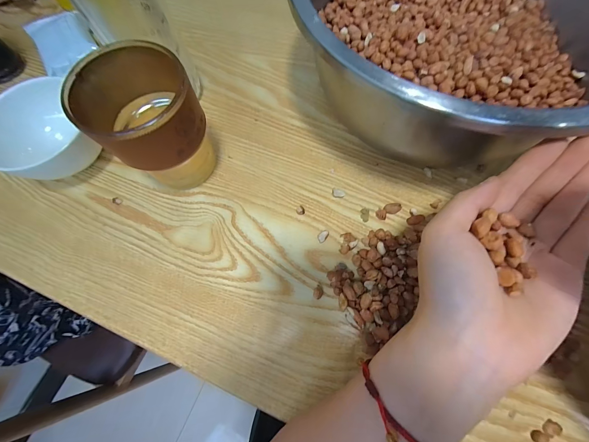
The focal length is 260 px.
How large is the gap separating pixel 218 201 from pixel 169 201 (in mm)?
52

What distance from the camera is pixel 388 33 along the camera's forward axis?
9.73 inches

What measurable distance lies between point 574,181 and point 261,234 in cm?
23.0

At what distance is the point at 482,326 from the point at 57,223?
369 mm

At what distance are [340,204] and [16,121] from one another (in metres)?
0.333

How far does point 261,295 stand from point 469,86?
0.888 ft

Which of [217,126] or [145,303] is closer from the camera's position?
[145,303]

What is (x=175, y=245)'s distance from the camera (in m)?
0.256

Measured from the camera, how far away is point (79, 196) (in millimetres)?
277

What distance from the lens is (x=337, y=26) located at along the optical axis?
0.852 ft

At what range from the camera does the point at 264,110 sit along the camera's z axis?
30.6cm

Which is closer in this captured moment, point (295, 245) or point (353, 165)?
point (295, 245)

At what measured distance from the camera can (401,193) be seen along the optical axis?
26.3cm

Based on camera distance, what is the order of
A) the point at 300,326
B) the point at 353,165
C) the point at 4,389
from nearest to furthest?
the point at 300,326, the point at 353,165, the point at 4,389

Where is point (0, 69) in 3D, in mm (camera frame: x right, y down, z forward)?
(-384, -197, 338)

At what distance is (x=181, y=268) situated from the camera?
9.73 inches

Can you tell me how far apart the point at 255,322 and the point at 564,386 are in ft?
0.821

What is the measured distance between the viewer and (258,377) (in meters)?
0.214

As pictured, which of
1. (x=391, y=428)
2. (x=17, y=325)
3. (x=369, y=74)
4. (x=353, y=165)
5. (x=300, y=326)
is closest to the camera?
(x=391, y=428)

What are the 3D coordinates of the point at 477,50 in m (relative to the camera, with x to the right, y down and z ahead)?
(0.173, -0.161, 0.245)

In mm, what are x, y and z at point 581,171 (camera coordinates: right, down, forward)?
(176, -31, 159)

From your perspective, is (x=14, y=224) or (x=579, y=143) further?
(x=14, y=224)

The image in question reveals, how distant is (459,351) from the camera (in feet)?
0.424
